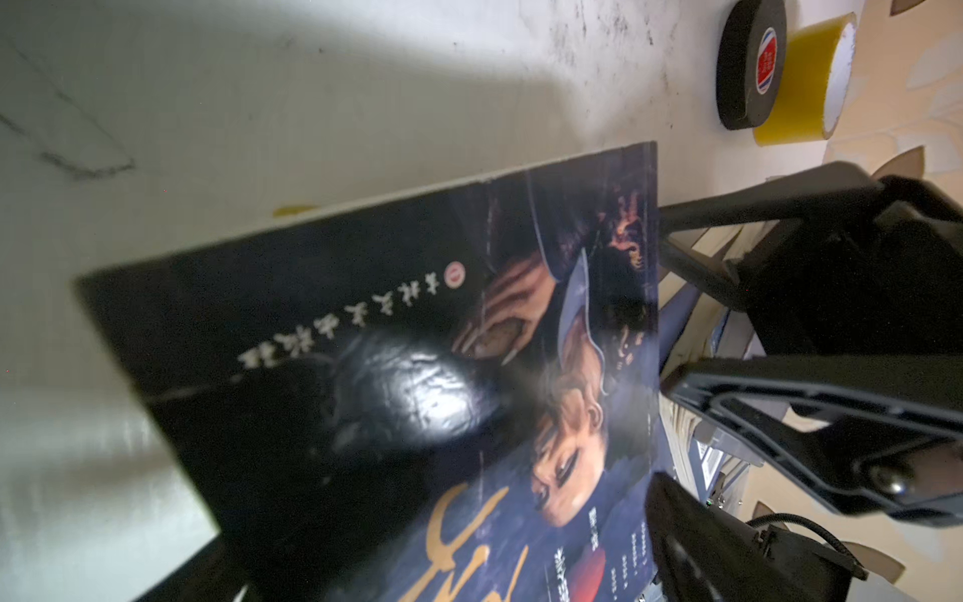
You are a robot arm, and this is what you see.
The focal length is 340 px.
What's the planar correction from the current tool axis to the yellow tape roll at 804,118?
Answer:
11.0 in right / 3.5 in up
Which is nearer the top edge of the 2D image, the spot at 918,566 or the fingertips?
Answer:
the fingertips
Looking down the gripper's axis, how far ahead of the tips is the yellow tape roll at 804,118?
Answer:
10.2 in
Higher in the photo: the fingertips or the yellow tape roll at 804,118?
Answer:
the yellow tape roll at 804,118
